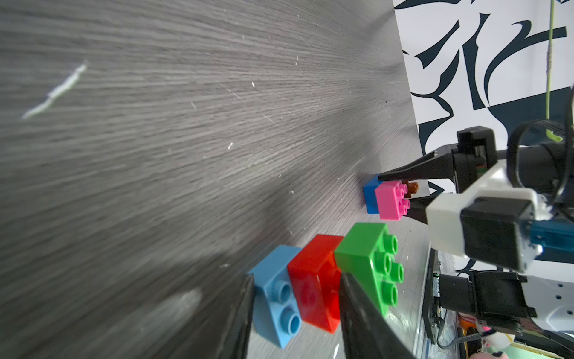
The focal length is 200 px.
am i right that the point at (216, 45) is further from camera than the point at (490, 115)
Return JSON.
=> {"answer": false}
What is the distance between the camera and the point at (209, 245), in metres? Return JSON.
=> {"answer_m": 0.089}
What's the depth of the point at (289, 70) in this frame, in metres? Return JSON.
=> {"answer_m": 0.148}
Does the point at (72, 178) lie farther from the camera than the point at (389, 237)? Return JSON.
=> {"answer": false}
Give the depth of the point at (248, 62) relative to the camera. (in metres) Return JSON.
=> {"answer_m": 0.118}
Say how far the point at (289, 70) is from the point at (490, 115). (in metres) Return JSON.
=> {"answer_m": 0.616}
